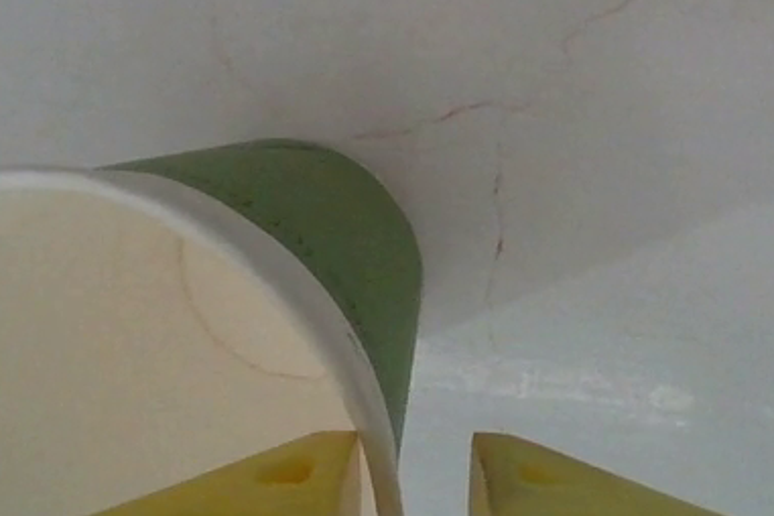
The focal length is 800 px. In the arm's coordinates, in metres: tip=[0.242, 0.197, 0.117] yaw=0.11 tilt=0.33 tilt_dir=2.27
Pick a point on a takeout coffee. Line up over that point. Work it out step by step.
Takeout coffee: pixel (104, 370)
Where the gripper would land: (415, 472)
Gap right in the picture ≈ -0.075 m
Gap up in the picture ≈ -0.018 m (measured parallel to the ground, though from here the point appears above the landing spot)
Picture right, in the arm's axes = (cos(yaw), sin(yaw)) = (cos(0.11), sin(0.11)) = (0.994, 0.110)
Picture up, in the arm's axes = (-sin(yaw), cos(yaw)) = (-0.110, 0.994)
Move = gap right × picture right + gap up × picture up = -0.075 × (0.994, 0.110) + (-0.018) × (-0.110, 0.994) = (-0.073, -0.026) m
Goal = tip + move = (0.242, 0.197) + (-0.073, -0.026) = (0.169, 0.171) m
Distance to move = √((-0.073)² + (-0.026)²) = 0.077 m
Lined up before moving (within 0.02 m)? 0.077 ≥ 0.02, so no
